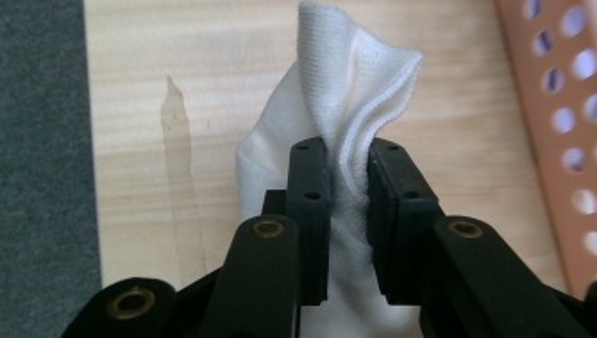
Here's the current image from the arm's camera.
Give the depth of the white cloth at <340, 92> relative to the camera. Report lengths in m. -> Approx. 0.113 m.
From point <9, 108>, how far is the white cloth at <340, 92>? Report lengths in m. -> Approx. 0.866 m.
What is the distance between the camera and point <2, 238>? Report lengths in m. -> Approx. 0.733 m.
